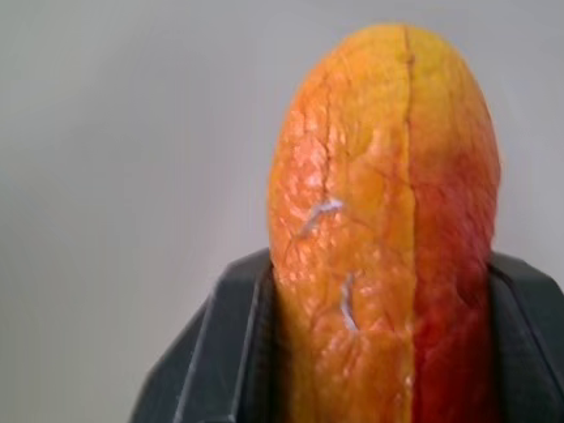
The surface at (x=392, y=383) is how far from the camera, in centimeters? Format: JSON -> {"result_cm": 5.9}
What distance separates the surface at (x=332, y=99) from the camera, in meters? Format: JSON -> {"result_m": 0.080}
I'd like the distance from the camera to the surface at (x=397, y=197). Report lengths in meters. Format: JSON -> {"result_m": 0.067}
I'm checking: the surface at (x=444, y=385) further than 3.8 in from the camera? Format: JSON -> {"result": false}
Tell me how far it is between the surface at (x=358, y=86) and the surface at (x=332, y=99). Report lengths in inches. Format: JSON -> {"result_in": 0.2}
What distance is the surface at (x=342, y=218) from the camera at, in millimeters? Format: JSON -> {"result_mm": 69}
